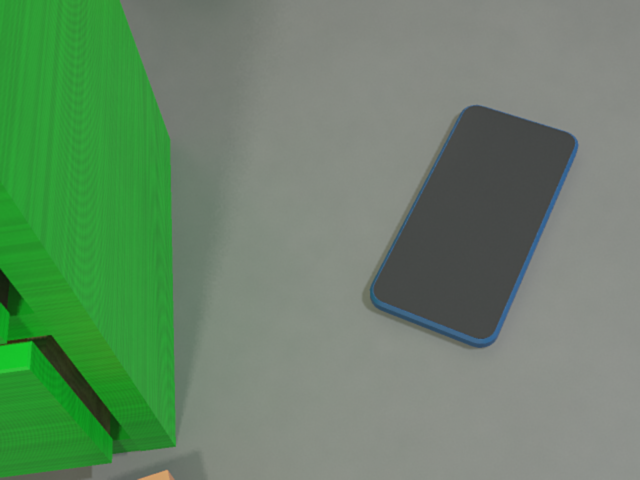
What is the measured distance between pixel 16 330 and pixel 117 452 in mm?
139

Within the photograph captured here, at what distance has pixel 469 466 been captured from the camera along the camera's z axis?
0.440m

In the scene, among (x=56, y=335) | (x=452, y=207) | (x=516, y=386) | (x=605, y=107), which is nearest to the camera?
(x=56, y=335)

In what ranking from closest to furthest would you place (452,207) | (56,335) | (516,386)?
(56,335)
(516,386)
(452,207)

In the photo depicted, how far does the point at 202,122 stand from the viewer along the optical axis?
1.871 feet

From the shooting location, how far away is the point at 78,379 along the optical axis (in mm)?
407

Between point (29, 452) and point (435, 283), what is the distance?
8.69 inches

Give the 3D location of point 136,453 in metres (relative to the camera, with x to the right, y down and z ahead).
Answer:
(-0.093, 0.108, 0.458)

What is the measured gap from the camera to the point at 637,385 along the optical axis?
17.88 inches

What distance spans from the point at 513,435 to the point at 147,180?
22.9 centimetres

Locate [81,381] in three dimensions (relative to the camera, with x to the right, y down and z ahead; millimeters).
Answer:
(-109, 64, 411)

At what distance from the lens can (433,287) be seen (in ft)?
1.589

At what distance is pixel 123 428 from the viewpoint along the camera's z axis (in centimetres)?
43.0

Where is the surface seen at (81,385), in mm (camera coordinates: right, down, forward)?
(-108, 66, 410)

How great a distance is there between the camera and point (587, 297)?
1.583ft

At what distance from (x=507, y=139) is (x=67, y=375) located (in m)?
0.287

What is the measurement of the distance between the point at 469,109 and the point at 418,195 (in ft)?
0.229

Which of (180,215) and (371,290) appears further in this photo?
(180,215)

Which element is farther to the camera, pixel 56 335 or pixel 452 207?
pixel 452 207

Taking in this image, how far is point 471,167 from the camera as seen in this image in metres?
0.524

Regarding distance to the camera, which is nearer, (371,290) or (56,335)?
(56,335)

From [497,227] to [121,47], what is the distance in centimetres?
22.3

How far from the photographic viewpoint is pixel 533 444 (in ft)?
1.453
